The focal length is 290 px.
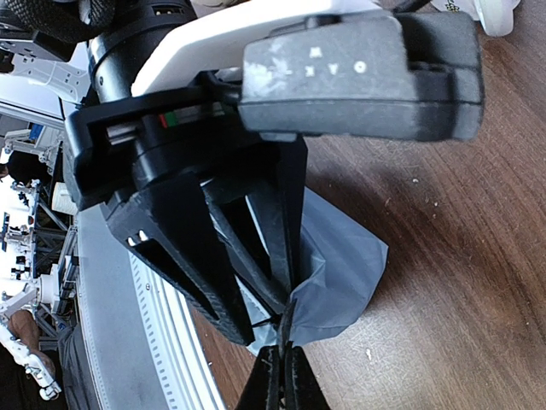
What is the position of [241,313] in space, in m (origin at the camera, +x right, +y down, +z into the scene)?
(-0.014, 0.043, 0.107)

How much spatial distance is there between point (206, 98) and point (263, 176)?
40 millimetres

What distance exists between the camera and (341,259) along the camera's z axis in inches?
6.34

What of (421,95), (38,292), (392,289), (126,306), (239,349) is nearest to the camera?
(421,95)

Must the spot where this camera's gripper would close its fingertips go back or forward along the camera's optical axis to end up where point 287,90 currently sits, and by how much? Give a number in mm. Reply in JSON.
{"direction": "back", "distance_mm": 41}

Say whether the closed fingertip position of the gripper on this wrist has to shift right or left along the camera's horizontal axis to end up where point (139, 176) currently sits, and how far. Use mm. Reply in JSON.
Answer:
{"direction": "left", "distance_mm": 43}

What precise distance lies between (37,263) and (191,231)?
3.904 meters

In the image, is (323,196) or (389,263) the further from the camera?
(323,196)

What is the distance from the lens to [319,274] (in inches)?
5.10

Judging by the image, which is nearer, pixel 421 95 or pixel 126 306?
pixel 421 95

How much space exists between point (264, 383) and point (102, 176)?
7.8 centimetres

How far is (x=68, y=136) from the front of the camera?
0.215ft

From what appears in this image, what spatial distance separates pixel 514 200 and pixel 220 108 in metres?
0.171

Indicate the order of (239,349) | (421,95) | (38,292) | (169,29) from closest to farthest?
(421,95), (169,29), (239,349), (38,292)

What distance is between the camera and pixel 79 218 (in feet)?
2.438

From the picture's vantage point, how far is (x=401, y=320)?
0.170m

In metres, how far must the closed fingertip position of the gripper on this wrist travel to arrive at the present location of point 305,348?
0.136

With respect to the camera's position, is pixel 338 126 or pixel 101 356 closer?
pixel 338 126

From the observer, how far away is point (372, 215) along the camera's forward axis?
19.7 centimetres

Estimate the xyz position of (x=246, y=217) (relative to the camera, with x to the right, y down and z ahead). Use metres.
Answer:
(-0.016, 0.007, 0.145)

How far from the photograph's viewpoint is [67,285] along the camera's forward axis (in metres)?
0.744

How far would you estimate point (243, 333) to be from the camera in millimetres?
109

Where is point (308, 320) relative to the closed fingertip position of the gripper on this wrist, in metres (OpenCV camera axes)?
(0.013, 0.000, 0.034)

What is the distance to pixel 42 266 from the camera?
2740mm

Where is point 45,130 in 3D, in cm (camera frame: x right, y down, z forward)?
(-84.4, -26.5, 79.7)

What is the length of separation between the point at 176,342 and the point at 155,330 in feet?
0.177

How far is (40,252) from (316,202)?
399.2 centimetres
